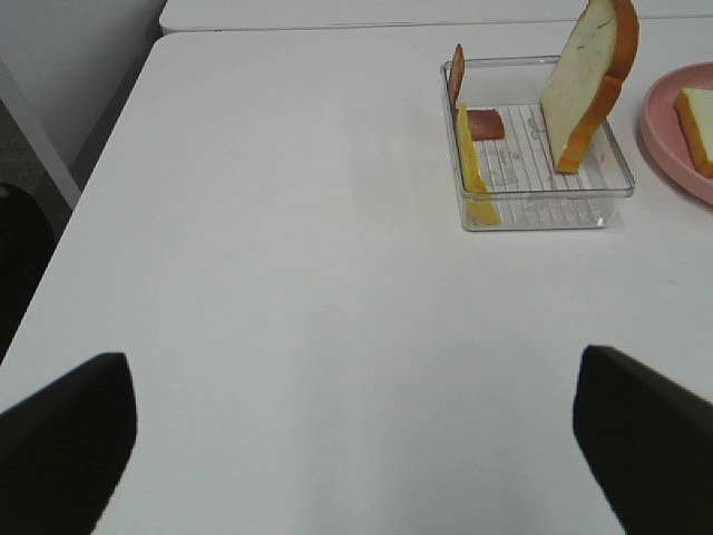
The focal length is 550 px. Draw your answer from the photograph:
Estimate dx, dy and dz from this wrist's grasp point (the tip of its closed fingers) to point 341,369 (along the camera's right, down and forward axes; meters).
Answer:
(-0.009, 0.057, 0.264)

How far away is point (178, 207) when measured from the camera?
0.49 m

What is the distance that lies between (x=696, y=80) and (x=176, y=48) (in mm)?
575

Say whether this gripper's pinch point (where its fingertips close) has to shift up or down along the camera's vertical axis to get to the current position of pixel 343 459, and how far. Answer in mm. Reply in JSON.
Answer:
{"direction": "down", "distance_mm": 103}

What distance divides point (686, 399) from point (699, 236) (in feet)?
1.40

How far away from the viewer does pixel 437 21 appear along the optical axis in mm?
686

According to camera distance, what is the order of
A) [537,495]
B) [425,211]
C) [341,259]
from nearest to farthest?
[537,495]
[341,259]
[425,211]

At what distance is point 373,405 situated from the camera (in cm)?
36.7

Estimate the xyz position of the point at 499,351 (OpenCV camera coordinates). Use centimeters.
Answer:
(10.3, 7.7, 39.0)

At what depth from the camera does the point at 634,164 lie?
0.51 meters

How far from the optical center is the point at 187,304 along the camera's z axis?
1.395 ft

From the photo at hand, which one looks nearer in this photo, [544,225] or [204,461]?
[204,461]

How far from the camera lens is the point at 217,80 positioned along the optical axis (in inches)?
24.49

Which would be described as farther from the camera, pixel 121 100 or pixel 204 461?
pixel 121 100

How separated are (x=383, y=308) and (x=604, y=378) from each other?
1.018 ft

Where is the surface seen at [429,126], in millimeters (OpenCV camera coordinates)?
(76, -119, 560)

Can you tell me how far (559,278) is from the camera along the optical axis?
0.43 meters

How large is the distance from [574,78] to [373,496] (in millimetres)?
383

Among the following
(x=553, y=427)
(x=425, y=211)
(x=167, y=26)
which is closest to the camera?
(x=553, y=427)

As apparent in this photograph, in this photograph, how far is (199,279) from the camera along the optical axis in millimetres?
441

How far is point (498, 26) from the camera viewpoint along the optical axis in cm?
67.6

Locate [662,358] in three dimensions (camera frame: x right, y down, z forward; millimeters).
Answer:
(212, 79, 383)

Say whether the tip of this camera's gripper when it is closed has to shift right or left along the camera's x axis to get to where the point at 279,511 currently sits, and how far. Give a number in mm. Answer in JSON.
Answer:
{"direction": "left", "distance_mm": 44}

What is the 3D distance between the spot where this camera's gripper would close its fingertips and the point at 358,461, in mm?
245

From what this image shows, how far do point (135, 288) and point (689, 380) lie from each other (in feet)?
1.33

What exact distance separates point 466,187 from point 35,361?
1.138 ft

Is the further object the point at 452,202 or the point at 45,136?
the point at 45,136
